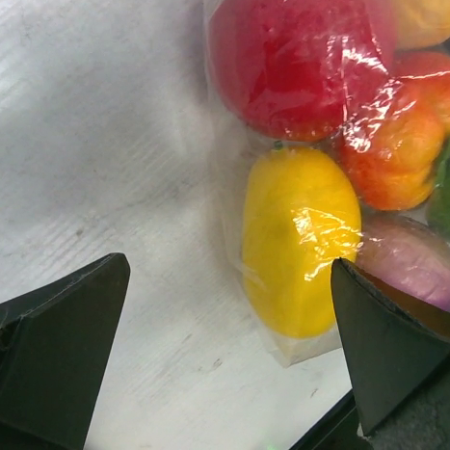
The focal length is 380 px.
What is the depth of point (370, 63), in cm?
14.5
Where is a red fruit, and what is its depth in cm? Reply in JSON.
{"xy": [302, 55], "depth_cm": 13.9}
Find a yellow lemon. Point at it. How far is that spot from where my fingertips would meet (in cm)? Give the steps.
Where the fingertips would meet: pixel (228, 266), depth: about 14.9 cm
Yellow lemon: pixel (302, 225), depth: about 16.8 cm
Ahead = object depth - fingertip depth = 16.8 - 14.9 = 1.9 cm
Right of the fingertips: about 3.2 cm
Down from the fingertips: about -1.6 cm
Straight-line distance = sqrt(ahead^2 + right^2 + down^2) = sqrt(1.9^2 + 3.2^2 + (-1.6)^2) = 4.1 cm
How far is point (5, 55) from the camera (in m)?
0.15
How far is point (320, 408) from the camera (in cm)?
32.6
